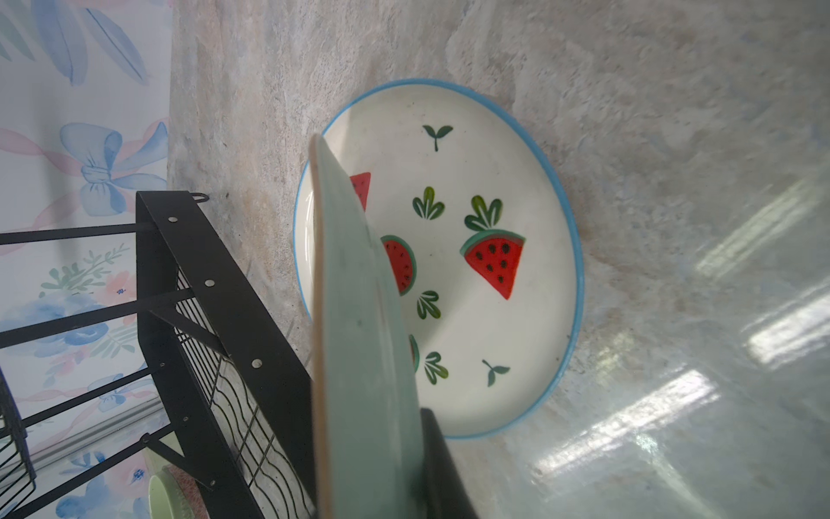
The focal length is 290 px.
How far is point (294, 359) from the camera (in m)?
0.267
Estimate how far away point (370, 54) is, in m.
0.190
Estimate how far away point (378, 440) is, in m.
0.060
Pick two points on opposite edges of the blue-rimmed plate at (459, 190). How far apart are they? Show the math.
Physical size ≈ 17.2 cm
Opposite edges: (414, 79), (532, 409)
Size in pixels = √((532 - 414)² + (409 - 79)²) = 350 px
